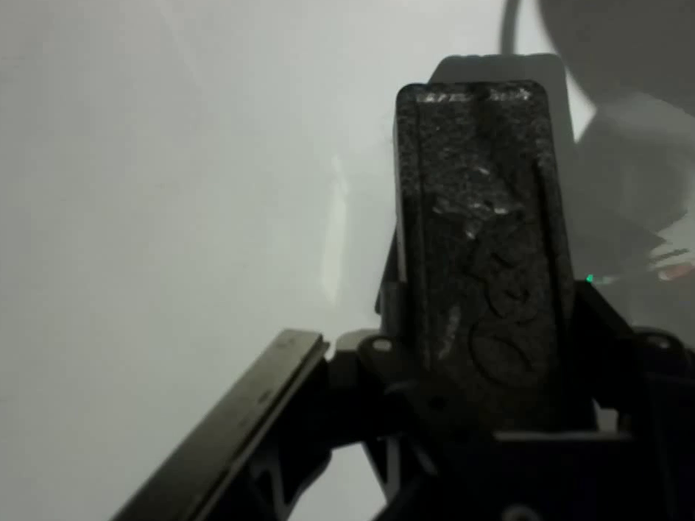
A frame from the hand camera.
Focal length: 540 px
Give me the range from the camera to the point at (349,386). 117 mm
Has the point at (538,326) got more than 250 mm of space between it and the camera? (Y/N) N
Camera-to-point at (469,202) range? 154 mm
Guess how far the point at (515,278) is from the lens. 147 mm
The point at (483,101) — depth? 162 mm
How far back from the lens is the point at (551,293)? 146 mm
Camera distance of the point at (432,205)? 154 mm
